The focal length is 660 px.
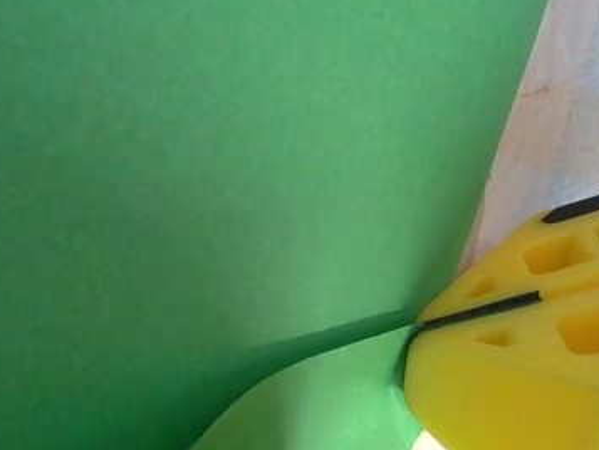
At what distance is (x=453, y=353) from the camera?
9.8cm

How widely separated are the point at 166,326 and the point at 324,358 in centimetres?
3.0

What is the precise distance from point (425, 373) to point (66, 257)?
0.07 meters

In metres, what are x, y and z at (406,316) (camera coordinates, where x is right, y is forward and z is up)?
(0.018, 0.107, -0.015)

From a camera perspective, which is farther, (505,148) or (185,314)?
(505,148)

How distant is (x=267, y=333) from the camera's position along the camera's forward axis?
78 millimetres

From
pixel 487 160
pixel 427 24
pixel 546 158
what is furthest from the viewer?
pixel 546 158

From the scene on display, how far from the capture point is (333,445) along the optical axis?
0.10 meters

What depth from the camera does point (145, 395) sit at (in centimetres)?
6.5

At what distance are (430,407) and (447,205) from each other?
3.2 cm

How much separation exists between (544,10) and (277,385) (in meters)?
0.08

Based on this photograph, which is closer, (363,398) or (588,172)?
(363,398)

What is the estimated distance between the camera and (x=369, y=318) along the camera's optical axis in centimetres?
9.7

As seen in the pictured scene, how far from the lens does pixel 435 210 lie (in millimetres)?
102

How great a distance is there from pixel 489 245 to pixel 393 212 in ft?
0.14

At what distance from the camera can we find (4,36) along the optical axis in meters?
0.04

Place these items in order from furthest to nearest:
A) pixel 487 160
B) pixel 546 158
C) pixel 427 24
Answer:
pixel 546 158 > pixel 487 160 > pixel 427 24

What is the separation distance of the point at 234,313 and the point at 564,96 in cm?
9.3

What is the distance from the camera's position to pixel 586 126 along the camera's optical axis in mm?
152

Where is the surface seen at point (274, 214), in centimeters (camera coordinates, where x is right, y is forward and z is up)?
(-0.3, 7.2, 0.1)

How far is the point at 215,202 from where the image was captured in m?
0.06

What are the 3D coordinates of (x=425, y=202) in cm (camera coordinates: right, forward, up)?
(1.9, 9.9, 0.3)

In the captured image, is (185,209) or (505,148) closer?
(185,209)
